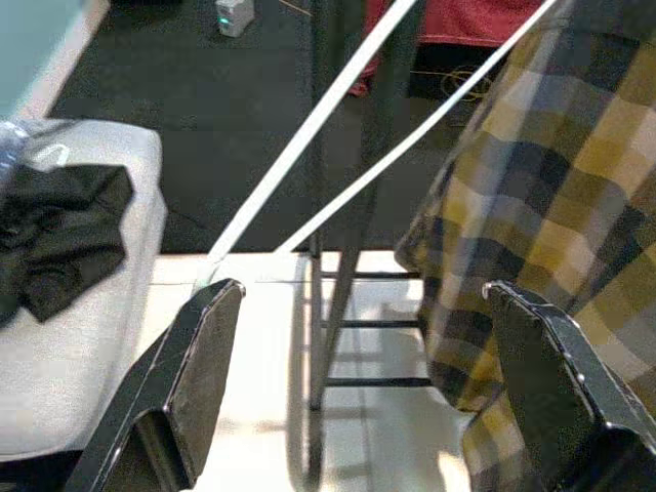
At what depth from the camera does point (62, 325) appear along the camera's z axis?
1.739 feet

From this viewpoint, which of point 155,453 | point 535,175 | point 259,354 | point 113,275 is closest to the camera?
point 155,453

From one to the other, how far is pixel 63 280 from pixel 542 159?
0.608 m

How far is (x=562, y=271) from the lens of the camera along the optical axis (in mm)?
426

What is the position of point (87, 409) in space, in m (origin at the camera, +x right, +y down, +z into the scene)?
(-0.300, 0.202, 0.510)

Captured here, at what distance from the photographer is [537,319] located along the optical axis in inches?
3.43

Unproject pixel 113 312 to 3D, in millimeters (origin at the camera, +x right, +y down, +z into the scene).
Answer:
(-301, 93, 574)

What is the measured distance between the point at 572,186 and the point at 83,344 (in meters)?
0.591

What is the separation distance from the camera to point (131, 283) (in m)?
0.620

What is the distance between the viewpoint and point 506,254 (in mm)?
499

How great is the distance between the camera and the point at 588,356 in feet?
0.253

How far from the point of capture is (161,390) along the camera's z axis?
7.1 centimetres

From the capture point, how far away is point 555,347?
0.080m

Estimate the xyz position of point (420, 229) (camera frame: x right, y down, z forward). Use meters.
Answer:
(0.157, -0.028, 0.736)

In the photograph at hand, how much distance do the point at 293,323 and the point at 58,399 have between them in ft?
1.551

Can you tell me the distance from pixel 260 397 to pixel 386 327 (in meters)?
0.295

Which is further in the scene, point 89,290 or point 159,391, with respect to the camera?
point 89,290

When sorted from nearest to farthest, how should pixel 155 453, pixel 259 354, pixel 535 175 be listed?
pixel 155 453, pixel 535 175, pixel 259 354

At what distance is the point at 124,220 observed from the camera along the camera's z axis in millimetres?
654

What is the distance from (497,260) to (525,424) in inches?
17.94

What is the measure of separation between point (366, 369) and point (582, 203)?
1.887 feet

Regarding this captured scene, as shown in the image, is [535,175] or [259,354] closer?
[535,175]

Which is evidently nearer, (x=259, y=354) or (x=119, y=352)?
(x=119, y=352)
